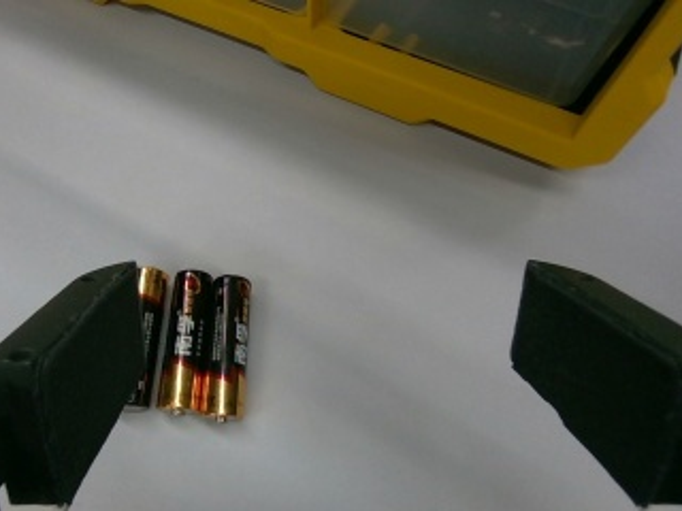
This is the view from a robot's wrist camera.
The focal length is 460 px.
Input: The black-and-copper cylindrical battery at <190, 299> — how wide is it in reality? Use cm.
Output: Approx. 1.4 centimetres
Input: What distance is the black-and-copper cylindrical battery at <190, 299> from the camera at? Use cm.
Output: Approx. 16.2 centimetres
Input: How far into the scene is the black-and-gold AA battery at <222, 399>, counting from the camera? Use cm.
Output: Approx. 14.8 centimetres
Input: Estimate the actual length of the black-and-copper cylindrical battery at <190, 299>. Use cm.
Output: Approx. 4.9 centimetres
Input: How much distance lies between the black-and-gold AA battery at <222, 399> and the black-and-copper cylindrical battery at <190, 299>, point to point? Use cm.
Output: Approx. 3.6 centimetres
